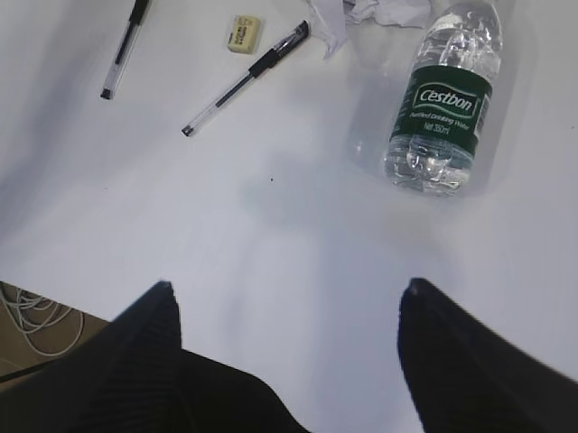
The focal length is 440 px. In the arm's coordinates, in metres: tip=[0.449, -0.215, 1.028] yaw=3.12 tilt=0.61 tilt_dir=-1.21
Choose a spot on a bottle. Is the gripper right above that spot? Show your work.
Bottle: at (442, 99)
Where the gripper would land: (355, 269)
Gap right in the image ≈ 0.066 m
Gap up in the image ≈ 0.117 m
Image right, in the arm's axes = (cos(yaw), sin(yaw)) = (cos(3.12), sin(3.12)) = (-1.000, 0.022)
Image up, in the arm's axes = (-sin(yaw), cos(yaw)) = (-0.022, -1.000)
Move = gap right × image right + gap up × image up = 0.066 × (-1.000, 0.022) + 0.117 × (-0.022, -1.000) = (-0.069, -0.116) m
Target = tip + move = (0.449, -0.215) + (-0.069, -0.116) = (0.380, -0.331) m
Length of the move = √((-0.069)² + (-0.116)²) = 0.135 m
Lined up (within 0.02 m)? 0.135 ≥ 0.02, so no
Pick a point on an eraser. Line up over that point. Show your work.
Eraser: at (243, 32)
Where the gripper would land: (355, 269)
Gap right in the image ≈ -0.098 m
Gap up in the image ≈ 0.215 m
Image right, in the arm's axes = (cos(yaw), sin(yaw)) = (cos(3.12), sin(3.12)) = (-1.000, 0.022)
Image up, in the arm's axes = (-sin(yaw), cos(yaw)) = (-0.022, -1.000)
Move = gap right × image right + gap up × image up = -0.098 × (-1.000, 0.022) + 0.215 × (-0.022, -1.000) = (0.093, -0.217) m
Target = tip + move = (0.449, -0.215) + (0.093, -0.217) = (0.542, -0.432) m
Length of the move = √(0.093² + (-0.217)²) = 0.236 m
Lined up before moving (within 0.02 m)? 0.236 ≥ 0.02, so no
